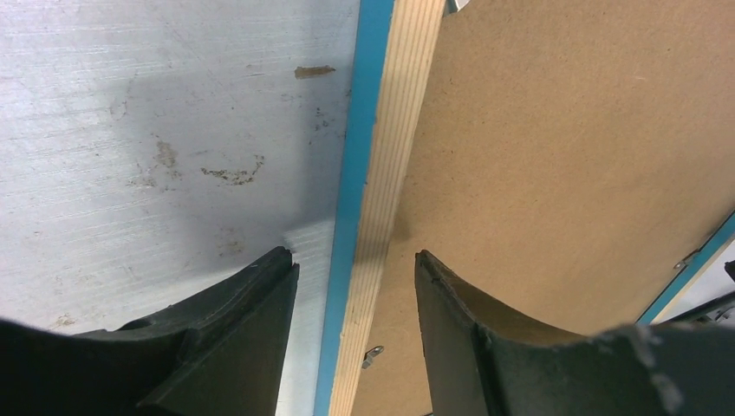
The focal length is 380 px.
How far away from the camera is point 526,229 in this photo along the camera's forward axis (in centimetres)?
19.3

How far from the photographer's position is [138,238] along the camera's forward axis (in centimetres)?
12.4

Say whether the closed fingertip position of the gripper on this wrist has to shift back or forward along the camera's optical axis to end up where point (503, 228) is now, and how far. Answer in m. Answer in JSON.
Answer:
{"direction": "forward", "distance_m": 0.035}

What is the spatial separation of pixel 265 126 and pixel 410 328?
0.141 metres

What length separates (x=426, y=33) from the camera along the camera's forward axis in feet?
0.348

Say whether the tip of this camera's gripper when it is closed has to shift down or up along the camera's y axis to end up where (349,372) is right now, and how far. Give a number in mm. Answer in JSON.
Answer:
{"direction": "down", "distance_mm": 67}

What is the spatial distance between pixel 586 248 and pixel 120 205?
24.4cm

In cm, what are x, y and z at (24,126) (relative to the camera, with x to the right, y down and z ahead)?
(-8.6, -2.2, 9.4)

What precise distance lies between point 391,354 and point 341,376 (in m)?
0.035

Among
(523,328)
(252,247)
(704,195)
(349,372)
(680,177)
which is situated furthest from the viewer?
(704,195)

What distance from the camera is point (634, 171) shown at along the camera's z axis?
20.0 centimetres

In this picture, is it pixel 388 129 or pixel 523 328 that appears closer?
pixel 523 328

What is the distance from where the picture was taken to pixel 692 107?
0.608 ft

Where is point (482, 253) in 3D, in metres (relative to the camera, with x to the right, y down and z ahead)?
(0.059, 0.021, 0.191)

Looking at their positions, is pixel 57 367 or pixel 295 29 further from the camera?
pixel 295 29

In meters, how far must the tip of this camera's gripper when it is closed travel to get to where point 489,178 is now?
0.067

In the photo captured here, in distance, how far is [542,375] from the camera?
0.151ft

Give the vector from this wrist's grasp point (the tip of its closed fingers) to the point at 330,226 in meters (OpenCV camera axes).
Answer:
(-0.009, -0.011, 0.005)

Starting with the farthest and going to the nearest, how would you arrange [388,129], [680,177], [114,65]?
1. [680,177]
2. [388,129]
3. [114,65]

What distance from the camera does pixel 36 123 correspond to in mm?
95

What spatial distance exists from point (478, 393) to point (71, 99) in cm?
11.5

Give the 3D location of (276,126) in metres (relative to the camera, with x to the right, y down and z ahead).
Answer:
(-0.028, -0.027, 0.119)

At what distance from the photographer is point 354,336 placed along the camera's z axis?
0.589ft

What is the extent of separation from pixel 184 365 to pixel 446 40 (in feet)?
0.365

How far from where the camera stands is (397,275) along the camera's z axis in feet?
0.577

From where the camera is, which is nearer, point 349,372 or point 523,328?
point 523,328

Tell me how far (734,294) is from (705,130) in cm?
43.6
